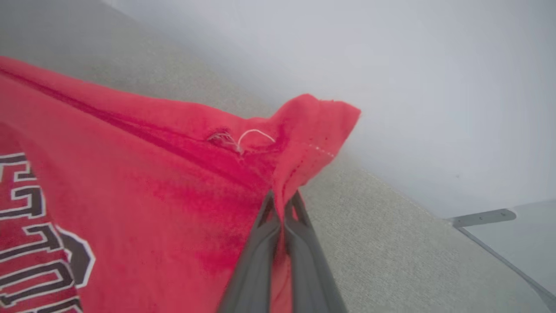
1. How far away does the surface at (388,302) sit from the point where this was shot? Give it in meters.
Somewhere near 0.233m.
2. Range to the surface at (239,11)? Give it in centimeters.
About 35.7cm.
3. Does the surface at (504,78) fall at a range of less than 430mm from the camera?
Yes.
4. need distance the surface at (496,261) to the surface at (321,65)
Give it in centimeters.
The distance is about 37.7cm.
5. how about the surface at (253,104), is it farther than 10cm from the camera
Yes.
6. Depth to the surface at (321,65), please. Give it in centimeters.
Its depth is about 36.5cm.
